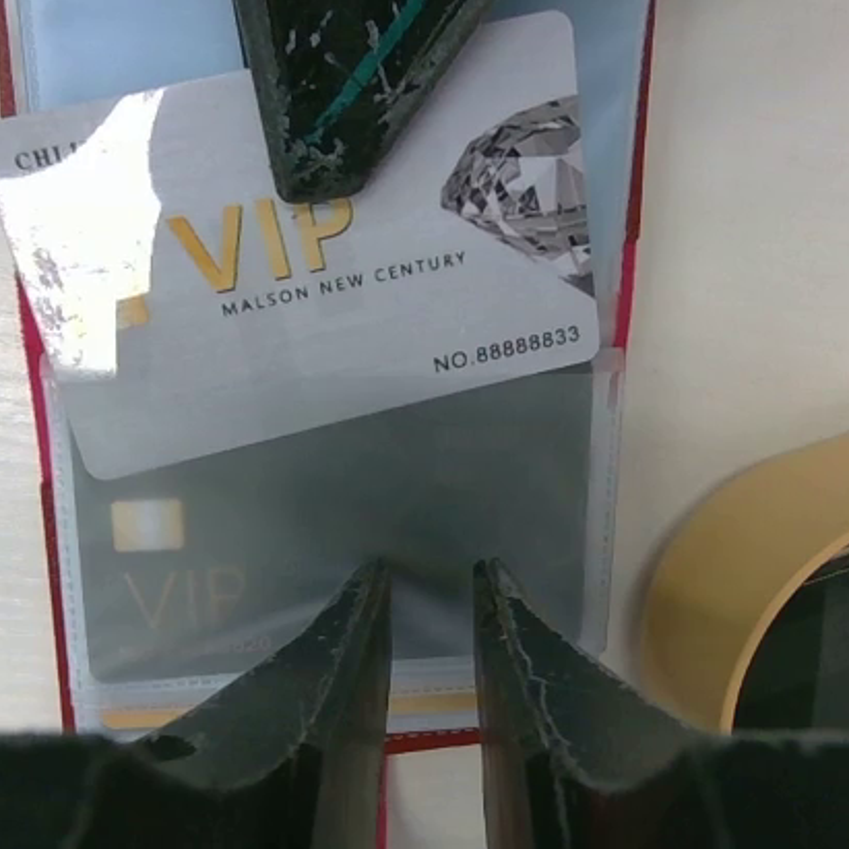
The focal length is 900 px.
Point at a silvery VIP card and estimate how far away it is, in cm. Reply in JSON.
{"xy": [250, 317], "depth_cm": 13.5}
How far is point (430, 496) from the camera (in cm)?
14.9
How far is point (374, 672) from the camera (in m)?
0.116
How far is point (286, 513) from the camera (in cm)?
14.5
